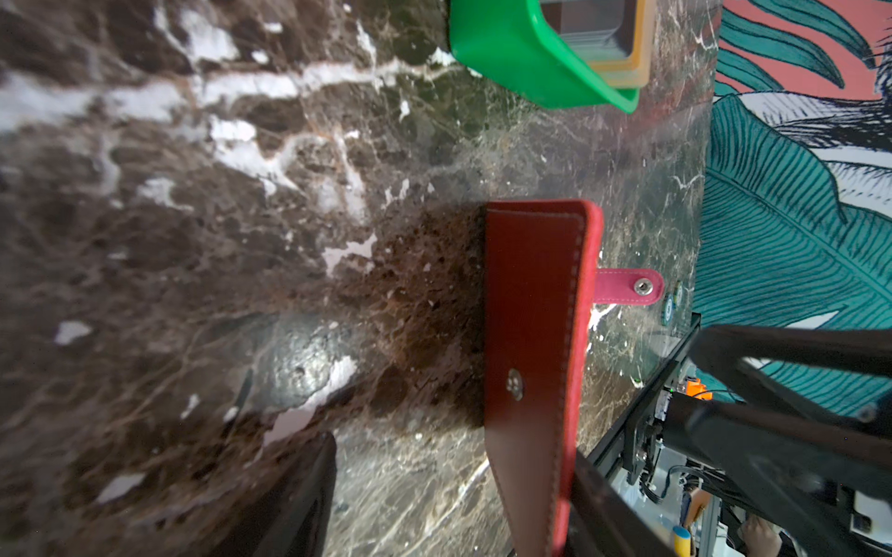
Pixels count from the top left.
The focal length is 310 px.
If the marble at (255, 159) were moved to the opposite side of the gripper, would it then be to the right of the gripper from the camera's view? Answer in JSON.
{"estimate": "yes"}

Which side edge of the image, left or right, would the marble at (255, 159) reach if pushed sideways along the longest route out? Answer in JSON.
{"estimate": "right"}

